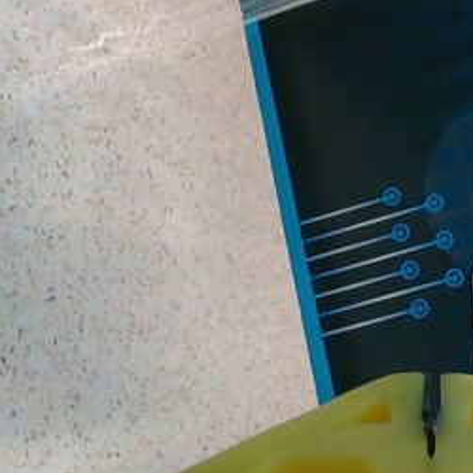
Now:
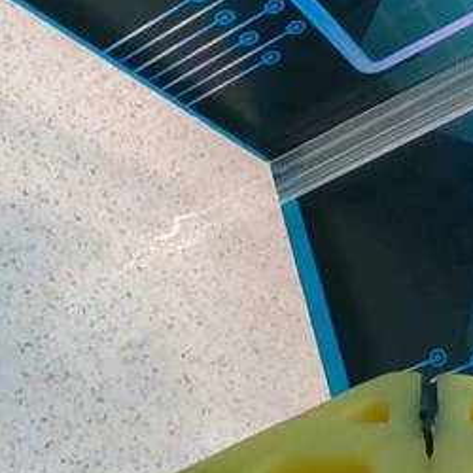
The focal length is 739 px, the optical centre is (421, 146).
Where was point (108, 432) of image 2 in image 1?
[73, 209]
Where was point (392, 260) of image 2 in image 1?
[354, 95]
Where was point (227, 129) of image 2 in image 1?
out of view
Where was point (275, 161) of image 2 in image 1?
out of view
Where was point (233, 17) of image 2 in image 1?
out of view
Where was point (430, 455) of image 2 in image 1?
on the gripper
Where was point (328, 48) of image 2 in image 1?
out of view
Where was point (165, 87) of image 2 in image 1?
out of view
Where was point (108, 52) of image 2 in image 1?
out of view
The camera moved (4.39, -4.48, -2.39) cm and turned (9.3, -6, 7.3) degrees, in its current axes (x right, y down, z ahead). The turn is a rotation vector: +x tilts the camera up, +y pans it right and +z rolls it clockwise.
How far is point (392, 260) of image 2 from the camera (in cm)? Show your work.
Match in image 1: (354, 95)
Lens distortion: small
Without the rotation = (354, 95) rotated by (-9.3, 6, -7.3) degrees = (433, 219)
Shift in x = 433 - 392 = 41 px
Pixels from centre = 433 - 421 = 12 px
Depth = (focal length · move right - pixels from centre · move ahead) / shift = (739 · 4.39 - 12 · (-2.39)) / 41 = (3244.21 - (-28.68)) / 41 = 3272.89 / 41 = 79.8 cm
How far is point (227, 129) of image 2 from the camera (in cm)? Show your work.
Match in image 1: out of view, so can't triangulate
Estimated depth ≈ 76.7 cm
